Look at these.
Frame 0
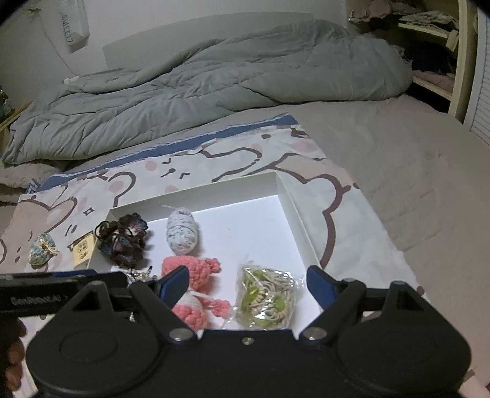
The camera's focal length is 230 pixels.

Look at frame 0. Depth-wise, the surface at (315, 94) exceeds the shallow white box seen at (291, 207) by 39.1 cm.
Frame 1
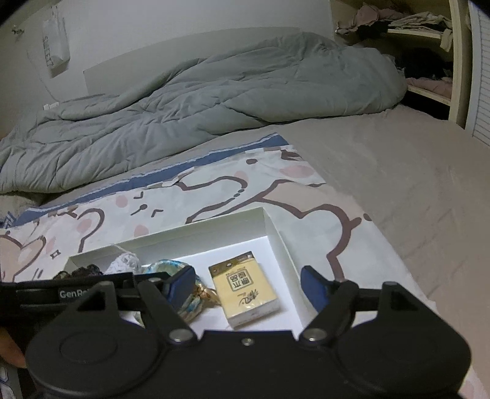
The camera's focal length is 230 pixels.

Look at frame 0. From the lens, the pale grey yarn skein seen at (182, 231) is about 31.1 cm away.
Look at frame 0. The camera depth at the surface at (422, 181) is 39.6 cm.
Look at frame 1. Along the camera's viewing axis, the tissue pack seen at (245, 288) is 21.9 cm out.
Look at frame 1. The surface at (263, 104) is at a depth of 65.1 cm.
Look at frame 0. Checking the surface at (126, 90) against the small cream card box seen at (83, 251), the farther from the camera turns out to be the surface at (126, 90).
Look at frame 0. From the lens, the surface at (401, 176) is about 41.5 cm away.
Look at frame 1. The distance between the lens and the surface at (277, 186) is 38.3 cm.
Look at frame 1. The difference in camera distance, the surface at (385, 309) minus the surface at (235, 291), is -15.6 cm.
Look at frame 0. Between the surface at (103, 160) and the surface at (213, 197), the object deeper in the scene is the surface at (103, 160).
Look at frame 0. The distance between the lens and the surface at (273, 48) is 81.1 cm.
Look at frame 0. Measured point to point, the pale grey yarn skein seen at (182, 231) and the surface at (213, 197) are 9.6 cm apart.
